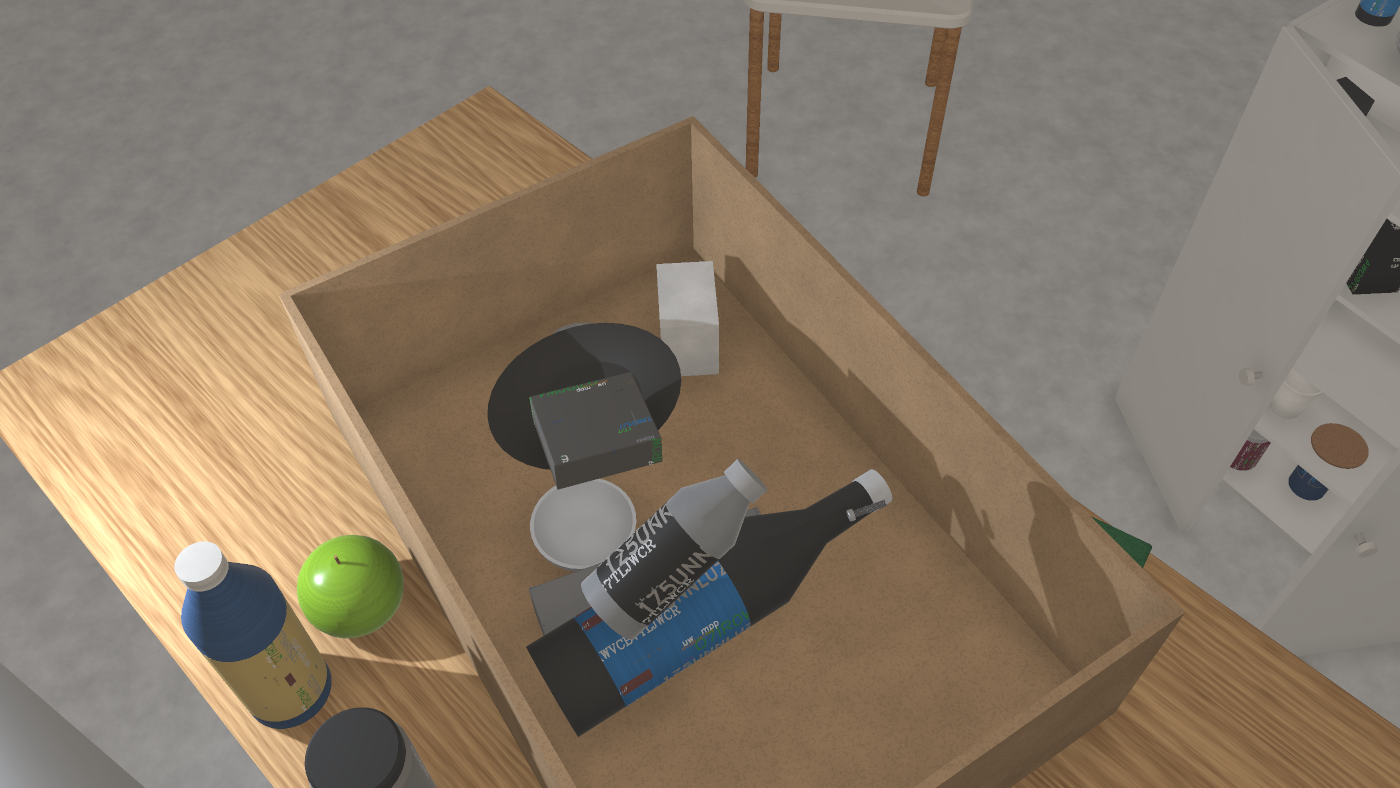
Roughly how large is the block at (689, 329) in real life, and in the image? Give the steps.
Physical size: about 10.5 cm
Edge pixels: (685, 262), (692, 375)
Size in pixels = sqrt((692 - 685)^2 + (375 - 262)^2) = 113 px
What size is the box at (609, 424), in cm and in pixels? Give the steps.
Physical size: about 8.6 cm
Edge pixels: (542, 443), (650, 414)
Size in pixels = sqrt((650 - 542)^2 + (443 - 414)^2) = 112 px
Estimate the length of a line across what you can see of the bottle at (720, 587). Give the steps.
Physical size: about 30.1 cm
Edge pixels: (551, 692), (886, 485)
Size in pixels = sqrt((886 - 551)^2 + (692 - 485)^2) = 394 px
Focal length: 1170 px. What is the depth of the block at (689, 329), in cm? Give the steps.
Distance from the camera = focal length * physical size / size in pixels = 1170 * 10.5 / 113 = 108.7 cm
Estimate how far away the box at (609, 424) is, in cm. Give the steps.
Distance from the camera = focal length * physical size / size in pixels = 1170 * 8.6 / 112 = 89.8 cm
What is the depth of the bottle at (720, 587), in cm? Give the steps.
Distance from the camera = focal length * physical size / size in pixels = 1170 * 30.1 / 394 = 89.4 cm
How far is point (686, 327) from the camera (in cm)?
104.8
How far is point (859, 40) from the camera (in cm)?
290.0
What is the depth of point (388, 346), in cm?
104.9
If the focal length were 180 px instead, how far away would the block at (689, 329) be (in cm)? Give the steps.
Distance from the camera = focal length * physical size / size in pixels = 180 * 10.5 / 113 = 16.7 cm
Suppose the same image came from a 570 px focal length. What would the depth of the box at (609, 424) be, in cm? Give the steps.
Distance from the camera = focal length * physical size / size in pixels = 570 * 8.6 / 112 = 43.8 cm
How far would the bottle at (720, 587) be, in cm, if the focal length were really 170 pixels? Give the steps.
Distance from the camera = focal length * physical size / size in pixels = 170 * 30.1 / 394 = 13.0 cm
